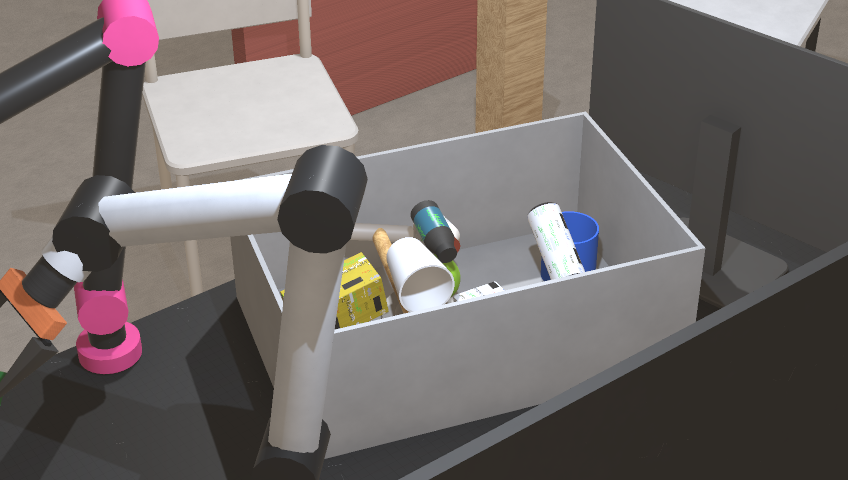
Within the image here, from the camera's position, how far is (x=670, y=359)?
1763mm

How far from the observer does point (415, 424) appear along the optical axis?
2.031 meters

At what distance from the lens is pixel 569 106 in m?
4.227

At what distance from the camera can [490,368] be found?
201.9 cm

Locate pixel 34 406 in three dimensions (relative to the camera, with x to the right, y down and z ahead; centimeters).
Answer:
(-56.9, 24.3, 210.0)

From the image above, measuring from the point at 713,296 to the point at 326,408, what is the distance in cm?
68.9

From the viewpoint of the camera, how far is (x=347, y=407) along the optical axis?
196.7cm

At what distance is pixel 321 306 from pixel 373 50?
8.352ft

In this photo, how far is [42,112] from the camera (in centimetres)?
422.4

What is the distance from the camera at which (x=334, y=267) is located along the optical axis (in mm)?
1624

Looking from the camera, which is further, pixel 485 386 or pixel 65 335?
pixel 65 335

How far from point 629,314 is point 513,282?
0.312 m

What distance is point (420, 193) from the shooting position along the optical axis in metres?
2.306

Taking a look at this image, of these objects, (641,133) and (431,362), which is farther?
(641,133)

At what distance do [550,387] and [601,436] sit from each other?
33.3 centimetres

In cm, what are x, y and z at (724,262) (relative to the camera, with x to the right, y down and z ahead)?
(49.2, 3.7, 235.3)

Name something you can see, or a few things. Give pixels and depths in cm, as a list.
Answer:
- can [554,240]: 220.1 cm
- bottle [434,230]: 215.3 cm

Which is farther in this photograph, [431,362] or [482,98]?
[482,98]
